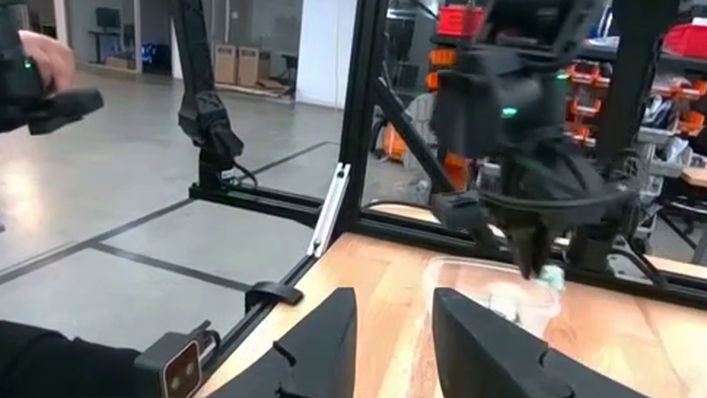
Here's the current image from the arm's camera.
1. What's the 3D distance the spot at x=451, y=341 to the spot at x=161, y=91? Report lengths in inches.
238.3 inches.
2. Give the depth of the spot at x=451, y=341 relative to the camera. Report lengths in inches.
3.5 inches.
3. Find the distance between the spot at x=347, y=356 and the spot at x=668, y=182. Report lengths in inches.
93.3 inches.
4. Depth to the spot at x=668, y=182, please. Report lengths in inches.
79.9 inches.
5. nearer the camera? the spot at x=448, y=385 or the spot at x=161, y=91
The spot at x=448, y=385.
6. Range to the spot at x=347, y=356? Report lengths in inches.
3.2 inches.
